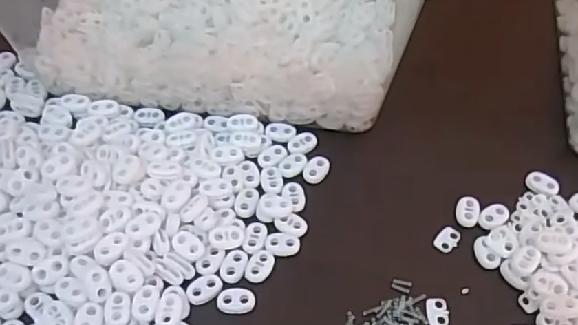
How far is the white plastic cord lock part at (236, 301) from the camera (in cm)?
33.6
